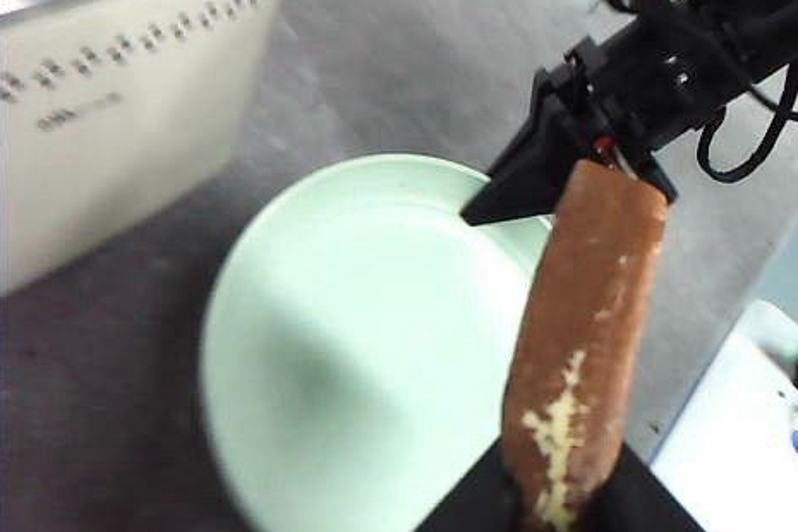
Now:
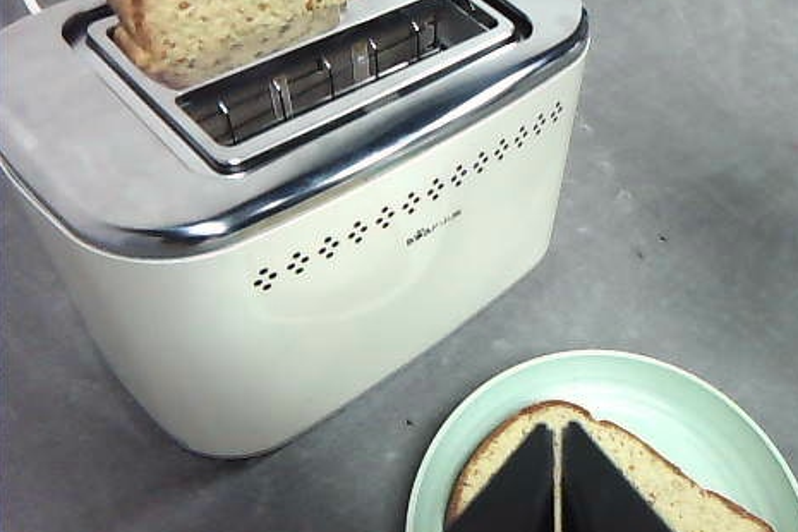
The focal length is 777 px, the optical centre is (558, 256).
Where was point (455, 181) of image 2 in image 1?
[113, 53]
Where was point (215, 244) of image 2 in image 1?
out of view
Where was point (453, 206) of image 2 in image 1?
[109, 87]
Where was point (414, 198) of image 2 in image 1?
[52, 67]
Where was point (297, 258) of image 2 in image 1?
out of view
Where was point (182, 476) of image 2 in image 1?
out of view
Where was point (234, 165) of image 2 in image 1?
out of view
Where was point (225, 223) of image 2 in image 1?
out of view
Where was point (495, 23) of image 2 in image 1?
out of view
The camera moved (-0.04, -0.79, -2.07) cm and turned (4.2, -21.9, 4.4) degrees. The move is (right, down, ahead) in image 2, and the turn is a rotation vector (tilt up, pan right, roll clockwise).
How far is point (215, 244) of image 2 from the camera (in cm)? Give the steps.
Match in image 1: out of view, so can't triangulate
Depth ≈ 27.0 cm
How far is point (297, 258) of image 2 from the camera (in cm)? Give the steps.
Match in image 1: out of view, so can't triangulate
Depth ≈ 30.0 cm
